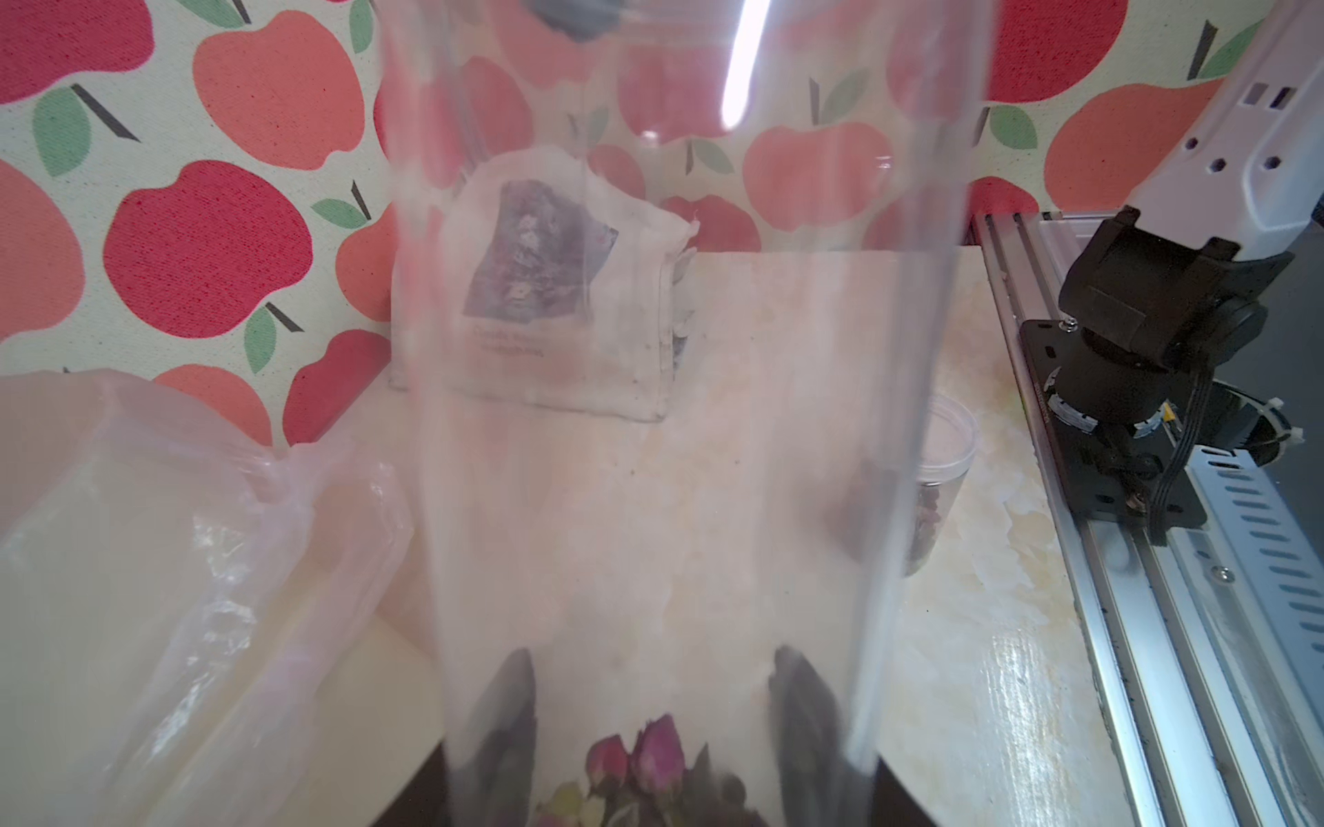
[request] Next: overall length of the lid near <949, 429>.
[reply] It comes to about 0.045 m.
